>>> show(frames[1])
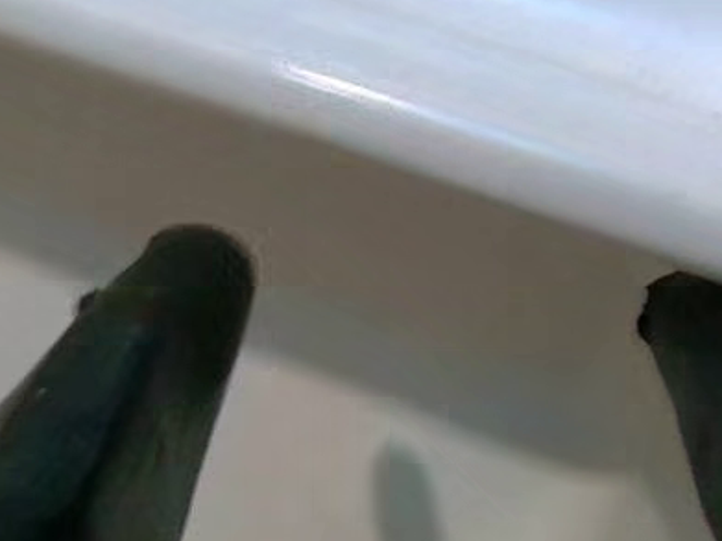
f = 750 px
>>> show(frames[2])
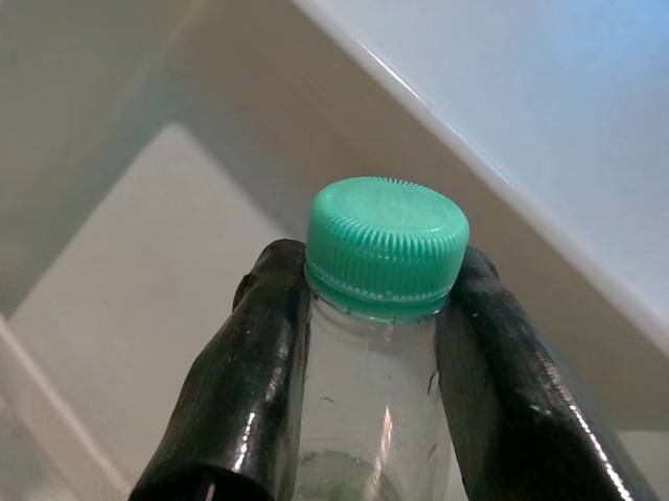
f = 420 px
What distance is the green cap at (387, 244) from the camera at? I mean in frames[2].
2.8 inches.
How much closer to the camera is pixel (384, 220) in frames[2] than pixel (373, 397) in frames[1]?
3.5 inches.
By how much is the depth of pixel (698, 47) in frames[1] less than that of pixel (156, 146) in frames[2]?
4.5 inches.
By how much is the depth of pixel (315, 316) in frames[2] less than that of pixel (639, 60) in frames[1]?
1.7 inches.
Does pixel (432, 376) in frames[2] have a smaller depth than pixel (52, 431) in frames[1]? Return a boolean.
False
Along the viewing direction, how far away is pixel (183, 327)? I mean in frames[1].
3.1 inches.
